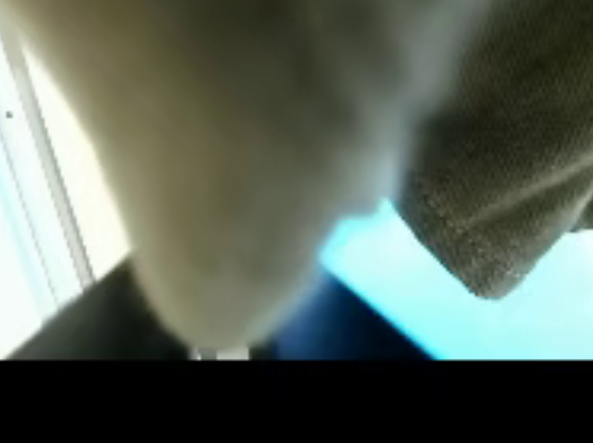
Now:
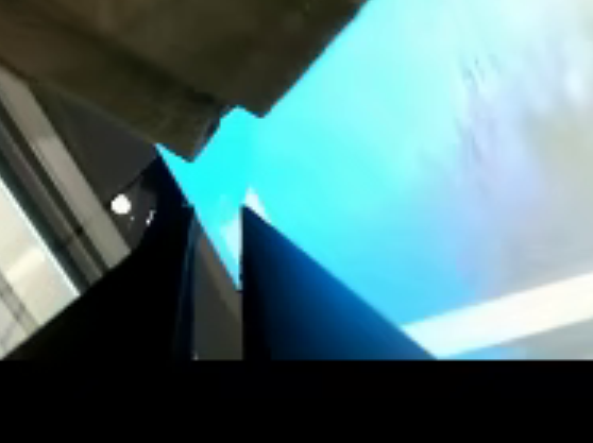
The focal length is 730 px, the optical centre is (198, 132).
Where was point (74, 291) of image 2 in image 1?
[124, 241]
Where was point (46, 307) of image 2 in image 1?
[90, 253]
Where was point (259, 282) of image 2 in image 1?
on the gripper
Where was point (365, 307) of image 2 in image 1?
on the gripper
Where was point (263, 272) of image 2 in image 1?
on the gripper
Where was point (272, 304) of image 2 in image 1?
on the gripper
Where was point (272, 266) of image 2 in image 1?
on the gripper
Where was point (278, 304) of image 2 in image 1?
on the gripper
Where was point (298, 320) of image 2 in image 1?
on the gripper
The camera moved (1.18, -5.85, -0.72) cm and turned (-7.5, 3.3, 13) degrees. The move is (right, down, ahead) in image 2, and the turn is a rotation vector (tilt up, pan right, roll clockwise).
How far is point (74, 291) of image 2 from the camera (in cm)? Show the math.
Same point in image 1: (124, 241)
Lens distortion: small
Corrected for the turn = (124, 241) rotated by (7.5, -3.3, -13) degrees = (98, 164)
Shift in y = 164 − 291 = -127 px
Pixels from centre = 164 − 132 = 32 px
Depth = (focal length × move down − pixels from centre × move ahead) / shift = (730 × (-5.85) − 32 × (-0.72)) / (-127) = (-4270.5 − (-23.04)) / (-127) = -4247.46 / (-127) = 33.4 cm
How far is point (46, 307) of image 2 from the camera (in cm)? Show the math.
Same point in image 1: (90, 253)
Lens distortion: small
Corrected for the turn = (90, 253) rotated by (7.5, -3.3, -13) degrees = (68, 184)
Shift in y = 184 − 307 = -123 px
Pixels from centre = 184 − 132 = 52 px
Depth = (focal length × move down − pixels from centre × move ahead) / shift = (730 × (-5.85) − 52 × (-0.72)) / (-123) = (-4270.5 − (-37.44)) / (-123) = -4233.06 / (-123) = 34.4 cm
